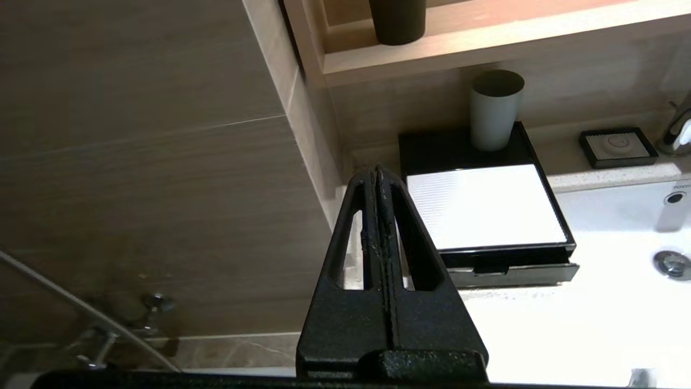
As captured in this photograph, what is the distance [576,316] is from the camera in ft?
1.501

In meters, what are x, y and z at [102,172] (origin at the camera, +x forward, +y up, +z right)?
(0.426, 0.034, -0.300)

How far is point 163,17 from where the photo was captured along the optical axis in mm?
291

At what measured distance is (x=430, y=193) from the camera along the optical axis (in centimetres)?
55.7

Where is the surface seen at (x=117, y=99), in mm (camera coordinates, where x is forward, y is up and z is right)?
(351, 101, -233)

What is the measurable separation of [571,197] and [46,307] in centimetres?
103.7

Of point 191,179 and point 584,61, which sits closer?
point 191,179

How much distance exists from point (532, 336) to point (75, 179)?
618 mm

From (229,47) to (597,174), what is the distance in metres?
0.615

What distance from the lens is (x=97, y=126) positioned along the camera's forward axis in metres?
0.375

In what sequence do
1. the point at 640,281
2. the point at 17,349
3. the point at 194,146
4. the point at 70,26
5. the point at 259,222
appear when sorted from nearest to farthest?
the point at 70,26 < the point at 194,146 < the point at 259,222 < the point at 640,281 < the point at 17,349

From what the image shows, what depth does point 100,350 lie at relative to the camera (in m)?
0.613

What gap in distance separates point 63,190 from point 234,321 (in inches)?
16.36

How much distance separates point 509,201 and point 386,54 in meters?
0.278

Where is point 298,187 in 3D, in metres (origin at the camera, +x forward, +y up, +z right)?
(0.436, 0.015, -0.060)

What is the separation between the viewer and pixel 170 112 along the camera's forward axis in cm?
36.0

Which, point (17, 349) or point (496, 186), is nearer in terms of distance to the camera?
point (496, 186)

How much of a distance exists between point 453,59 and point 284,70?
189 millimetres

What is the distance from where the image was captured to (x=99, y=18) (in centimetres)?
29.4

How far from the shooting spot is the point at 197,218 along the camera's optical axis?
1.599 feet

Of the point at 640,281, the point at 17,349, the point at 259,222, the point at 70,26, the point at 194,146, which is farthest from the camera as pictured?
the point at 17,349

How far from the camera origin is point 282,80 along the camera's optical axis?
35.5cm

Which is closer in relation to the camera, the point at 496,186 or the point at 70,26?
the point at 70,26
